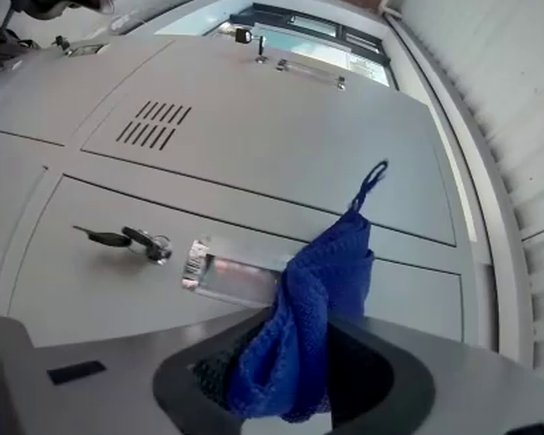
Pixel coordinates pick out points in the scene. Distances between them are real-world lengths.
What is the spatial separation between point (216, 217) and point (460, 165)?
1.378 metres

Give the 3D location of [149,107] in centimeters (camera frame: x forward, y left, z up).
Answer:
(19.7, 14.1, 12.3)

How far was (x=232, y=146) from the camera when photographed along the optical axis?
18.2cm

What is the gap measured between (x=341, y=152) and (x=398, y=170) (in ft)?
0.233

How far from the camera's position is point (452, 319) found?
13.1 centimetres

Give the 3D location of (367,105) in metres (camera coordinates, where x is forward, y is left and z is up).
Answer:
(0.238, -0.130, 0.158)

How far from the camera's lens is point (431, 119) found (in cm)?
25.8

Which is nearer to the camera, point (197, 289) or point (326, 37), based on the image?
point (197, 289)

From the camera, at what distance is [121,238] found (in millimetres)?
112

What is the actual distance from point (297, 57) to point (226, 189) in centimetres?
26.9

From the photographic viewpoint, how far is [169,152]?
0.174 metres

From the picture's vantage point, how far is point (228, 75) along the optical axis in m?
0.232

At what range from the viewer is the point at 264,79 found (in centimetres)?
23.5

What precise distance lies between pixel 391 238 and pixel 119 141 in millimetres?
279

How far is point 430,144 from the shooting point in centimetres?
22.6

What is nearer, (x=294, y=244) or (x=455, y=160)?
(x=294, y=244)

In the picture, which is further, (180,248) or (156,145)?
(156,145)

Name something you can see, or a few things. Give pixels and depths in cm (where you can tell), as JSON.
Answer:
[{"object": "key", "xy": [123, 240], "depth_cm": 11.2}, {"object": "blue cloth", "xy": [309, 306]}]
